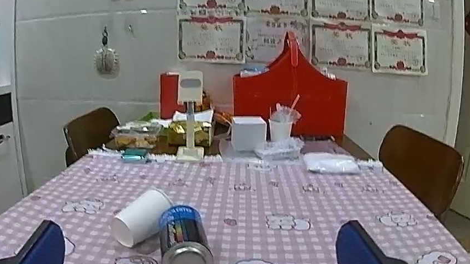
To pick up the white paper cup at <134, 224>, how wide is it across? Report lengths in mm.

Approximately 58 millimeters.

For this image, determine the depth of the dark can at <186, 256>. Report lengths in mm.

Approximately 397 millimeters.

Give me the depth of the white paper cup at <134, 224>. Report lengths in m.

Approximately 0.482 meters.

